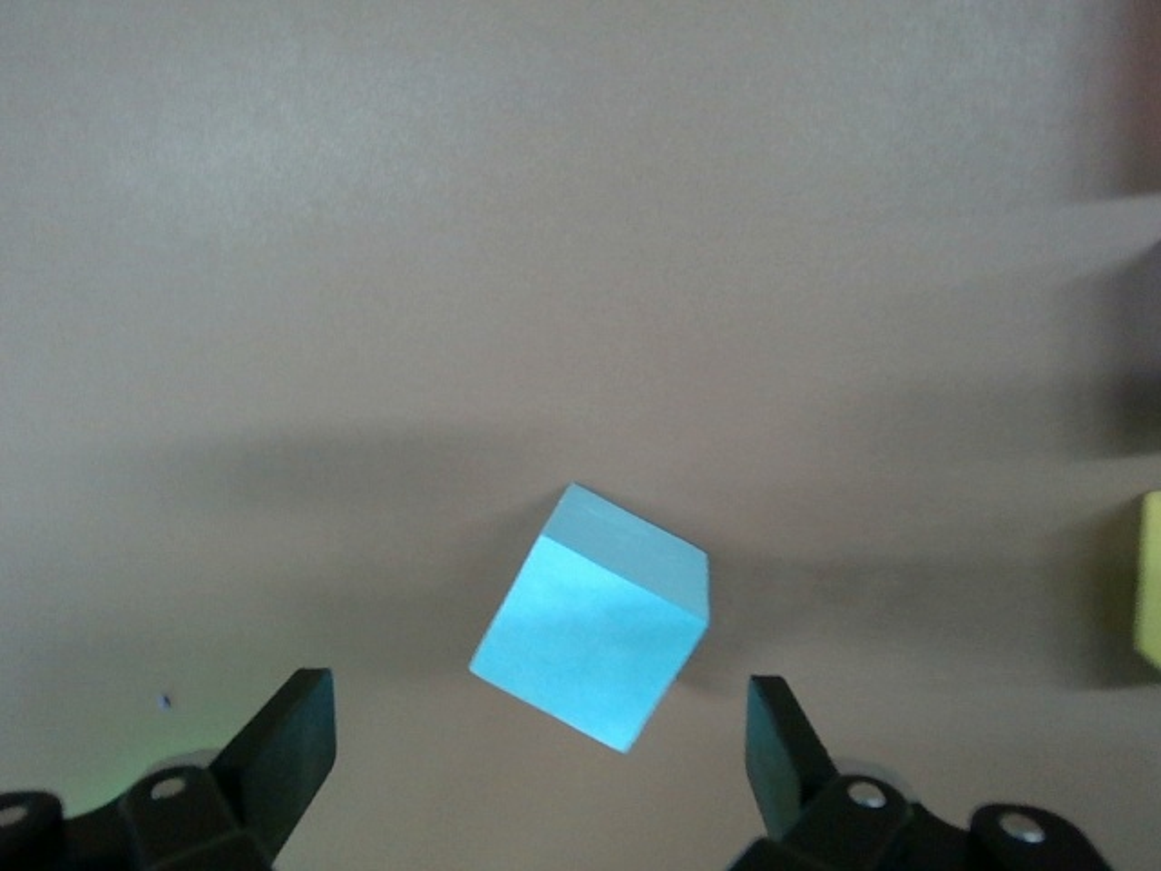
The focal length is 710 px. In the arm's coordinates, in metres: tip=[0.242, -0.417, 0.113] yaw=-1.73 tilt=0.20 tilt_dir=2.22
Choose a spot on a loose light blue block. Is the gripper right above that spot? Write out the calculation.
Loose light blue block: pixel (592, 619)
Where the gripper would land: (582, 589)
Offset right in the picture ≈ 0.004 m
Offset up in the picture ≈ -0.011 m
Picture right, in the arm's axes = (cos(yaw), sin(yaw)) = (cos(-1.73), sin(-1.73)) = (-0.159, -0.987)
Picture up, in the arm's axes = (-sin(yaw), cos(yaw)) = (0.987, -0.159)
Move = offset right × picture right + offset up × picture up = 0.004 × (-0.159, -0.987) + (-0.011) × (0.987, -0.159) = (-0.011, -0.002) m
Target = tip + move = (0.242, -0.417) + (-0.011, -0.002) = (0.231, -0.419) m
Length of the move = √((-0.011)² + (-0.002)²) = 0.011 m
Lined up (within 0.02 m)? 0.011 < 0.02, so yes
